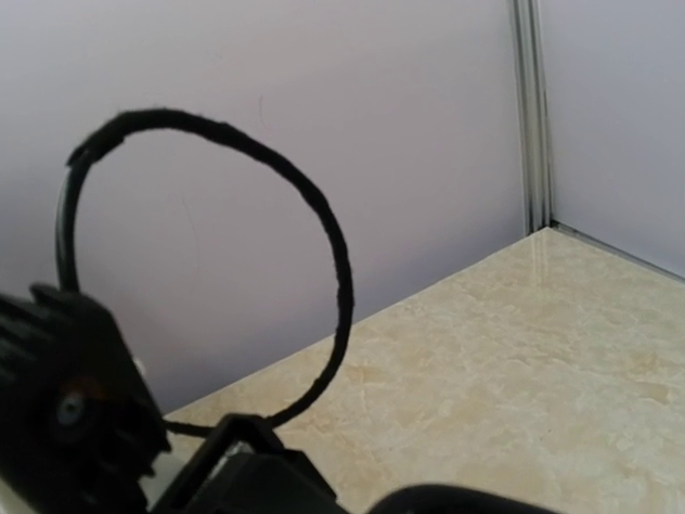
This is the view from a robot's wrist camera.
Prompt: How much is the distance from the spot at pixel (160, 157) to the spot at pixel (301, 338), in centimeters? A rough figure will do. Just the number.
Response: 31

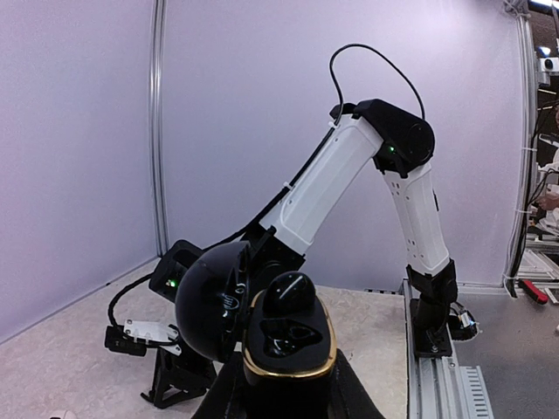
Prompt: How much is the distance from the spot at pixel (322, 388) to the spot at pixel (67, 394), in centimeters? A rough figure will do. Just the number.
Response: 49

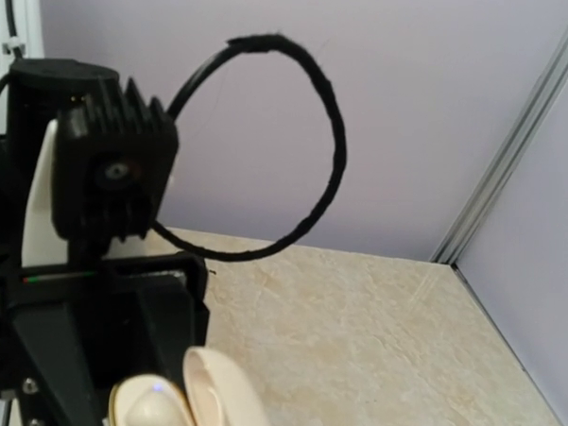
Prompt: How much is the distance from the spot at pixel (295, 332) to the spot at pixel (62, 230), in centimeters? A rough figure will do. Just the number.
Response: 48

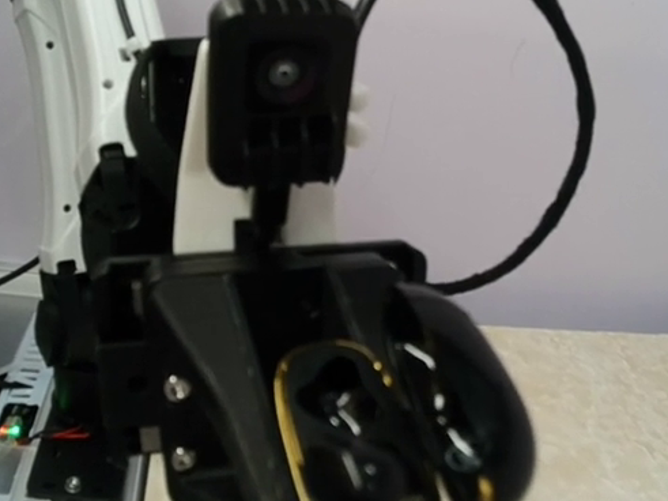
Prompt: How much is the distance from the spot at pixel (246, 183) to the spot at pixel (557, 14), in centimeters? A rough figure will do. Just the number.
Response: 12

